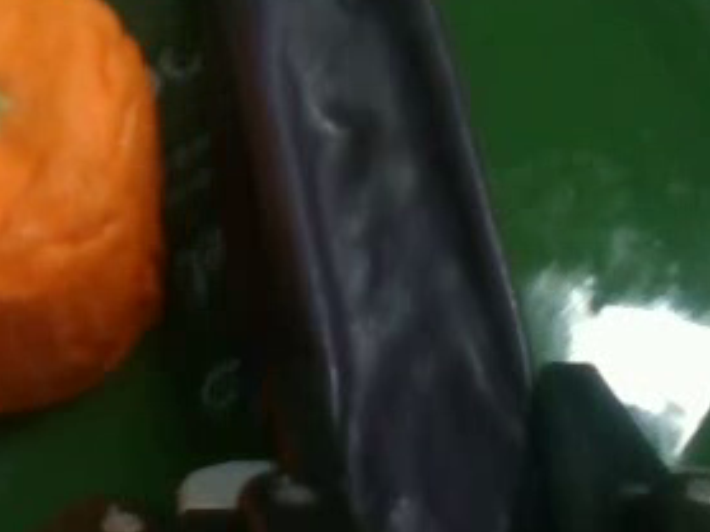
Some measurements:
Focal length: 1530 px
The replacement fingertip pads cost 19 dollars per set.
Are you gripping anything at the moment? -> I can't tell for sure, but a long dark purple item sits right in front of my gripper at the bottom of the view.
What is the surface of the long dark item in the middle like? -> It is shiny and smooth, with some dents and lengthwise ridges.
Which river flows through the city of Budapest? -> The Danube
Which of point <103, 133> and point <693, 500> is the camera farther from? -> point <103, 133>
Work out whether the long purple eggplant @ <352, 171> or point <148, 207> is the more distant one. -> point <148, 207>
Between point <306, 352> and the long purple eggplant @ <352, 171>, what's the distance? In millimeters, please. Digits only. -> 22
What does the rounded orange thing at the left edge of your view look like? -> It looks like a lumpy, rounded orange fruit or vegetable, possibly a toy one, cut off by the edge of the view.
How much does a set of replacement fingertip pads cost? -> 19 dollars
